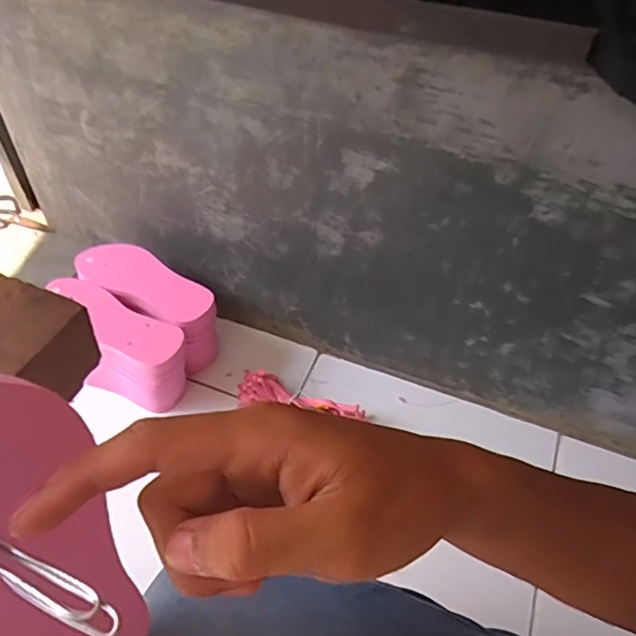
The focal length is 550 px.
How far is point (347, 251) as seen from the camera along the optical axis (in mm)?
767

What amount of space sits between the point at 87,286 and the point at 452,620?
0.671 m

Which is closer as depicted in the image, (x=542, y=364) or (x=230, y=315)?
(x=542, y=364)

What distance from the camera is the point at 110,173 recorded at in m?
0.845

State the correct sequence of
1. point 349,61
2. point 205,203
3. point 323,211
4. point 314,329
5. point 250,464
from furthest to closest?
point 314,329 > point 205,203 > point 323,211 > point 349,61 > point 250,464

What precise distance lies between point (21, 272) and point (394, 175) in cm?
72.2

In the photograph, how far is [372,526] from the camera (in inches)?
7.26

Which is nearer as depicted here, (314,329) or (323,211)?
(323,211)

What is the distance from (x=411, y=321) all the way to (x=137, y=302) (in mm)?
406

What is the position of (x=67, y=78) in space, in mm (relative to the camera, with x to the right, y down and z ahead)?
(-340, -326, 747)

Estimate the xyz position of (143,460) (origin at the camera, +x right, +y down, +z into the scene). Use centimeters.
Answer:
(-5.5, 4.5, 17.3)

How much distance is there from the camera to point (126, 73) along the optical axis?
2.306ft

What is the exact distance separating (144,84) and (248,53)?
0.544 ft

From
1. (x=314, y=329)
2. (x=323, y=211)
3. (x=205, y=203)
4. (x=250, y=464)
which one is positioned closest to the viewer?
(x=250, y=464)

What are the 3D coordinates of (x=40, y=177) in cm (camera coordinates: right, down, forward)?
(-46.3, -23.4, 91.6)

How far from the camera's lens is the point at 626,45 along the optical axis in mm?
464

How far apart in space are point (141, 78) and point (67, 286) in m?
0.324

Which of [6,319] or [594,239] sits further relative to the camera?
[594,239]

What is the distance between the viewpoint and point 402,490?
196 millimetres

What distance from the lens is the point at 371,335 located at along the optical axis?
2.828ft

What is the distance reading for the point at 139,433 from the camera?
177mm

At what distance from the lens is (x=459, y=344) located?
801mm

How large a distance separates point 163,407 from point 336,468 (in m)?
0.697
